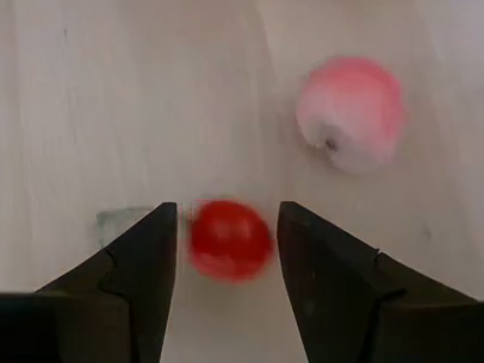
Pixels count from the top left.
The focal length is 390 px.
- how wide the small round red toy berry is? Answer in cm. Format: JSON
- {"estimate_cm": 2.4}
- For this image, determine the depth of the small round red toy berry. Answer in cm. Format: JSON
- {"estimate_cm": 10.5}
